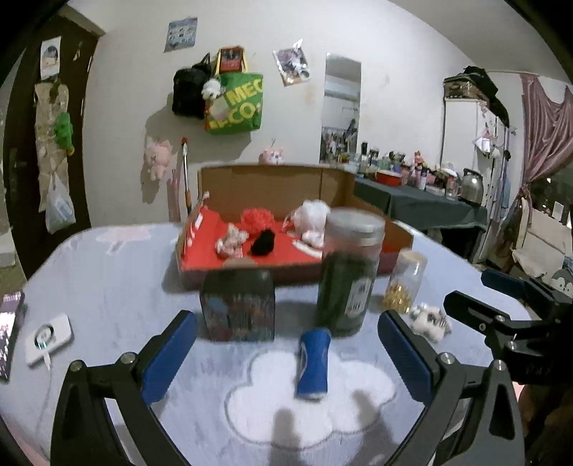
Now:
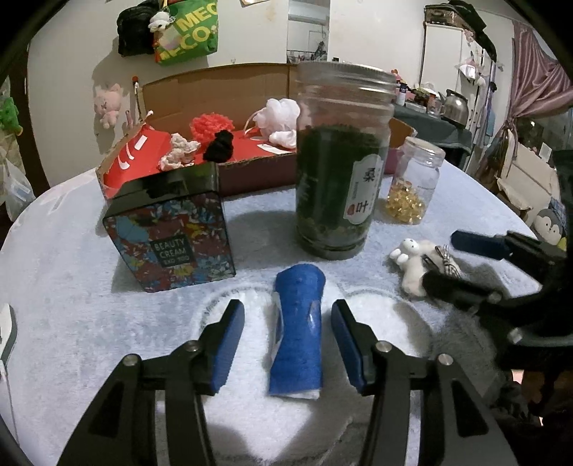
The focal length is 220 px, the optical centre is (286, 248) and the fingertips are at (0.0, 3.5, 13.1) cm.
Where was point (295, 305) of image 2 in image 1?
[314, 351]
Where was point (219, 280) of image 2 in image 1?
[262, 341]
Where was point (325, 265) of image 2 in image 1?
[332, 338]
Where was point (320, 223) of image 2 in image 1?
[331, 314]
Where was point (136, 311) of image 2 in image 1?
[204, 353]
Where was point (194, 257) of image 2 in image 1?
[251, 325]
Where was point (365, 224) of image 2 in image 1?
[359, 317]
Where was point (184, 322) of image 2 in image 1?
[238, 363]
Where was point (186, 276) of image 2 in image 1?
[242, 336]
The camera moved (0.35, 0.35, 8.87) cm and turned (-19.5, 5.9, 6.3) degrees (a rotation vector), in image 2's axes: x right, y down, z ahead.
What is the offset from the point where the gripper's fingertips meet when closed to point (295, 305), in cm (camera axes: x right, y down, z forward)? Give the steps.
Same point in image 1: (314, 351)
Lens distortion: too large to triangulate
Depth ≈ 11.2 cm
Right of the camera = (x − centre x) × depth ÷ focal length = (295 − 286) × 11.2 ÷ 220 = 0.5 cm
Down from the camera = (y − centre y) × depth ÷ focal length = (305 − 248) × 11.2 ÷ 220 = 2.9 cm
Offset = (right, down, depth) − fingertips = (0.5, 2.9, 11.2) − (0.0, 3.5, 13.1) = (0.5, -0.6, -1.9) cm
Would closing now pinch that exact spot? yes
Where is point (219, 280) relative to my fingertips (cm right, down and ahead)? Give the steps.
Same point in image 1: (262, 341)
Lens distortion: too large to triangulate
Depth ≈ 13.8 cm
Right of the camera ≈ -4.4 cm
Down from the camera ≈ 2.1 cm
Offset = (right, down, depth) − fingertips = (-4.4, 2.1, 13.8) − (0.0, 3.5, 13.1) = (-4.4, -1.4, 0.7) cm
Would closing now pinch that exact spot? maybe
